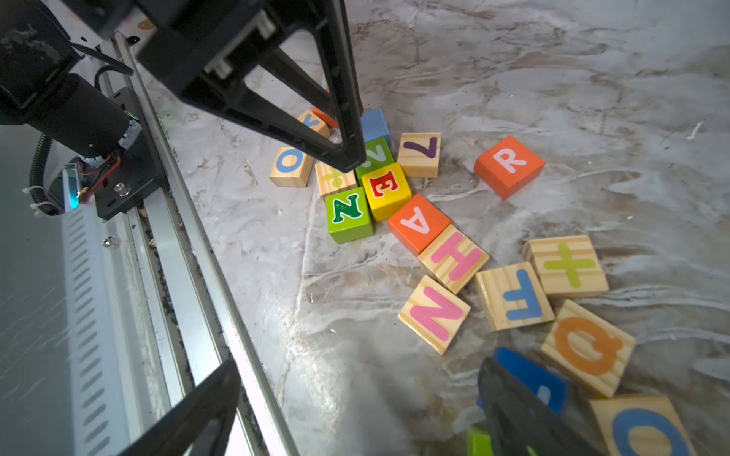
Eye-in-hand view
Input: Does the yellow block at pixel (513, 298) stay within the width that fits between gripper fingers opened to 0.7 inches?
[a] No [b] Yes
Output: a
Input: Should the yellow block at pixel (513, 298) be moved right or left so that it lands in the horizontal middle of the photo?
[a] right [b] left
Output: b
